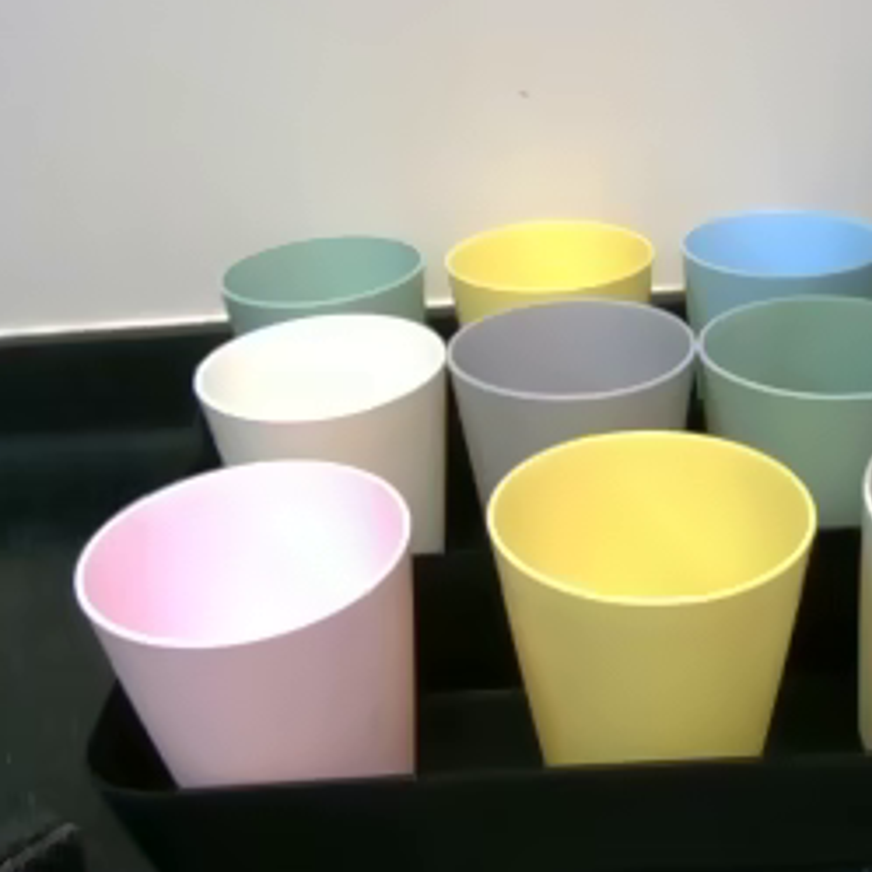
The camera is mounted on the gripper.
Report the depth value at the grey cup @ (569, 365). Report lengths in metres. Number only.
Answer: 0.376
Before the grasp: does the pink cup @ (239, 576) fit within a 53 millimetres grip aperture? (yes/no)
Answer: no
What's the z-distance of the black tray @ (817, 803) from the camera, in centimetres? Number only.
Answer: 26.9
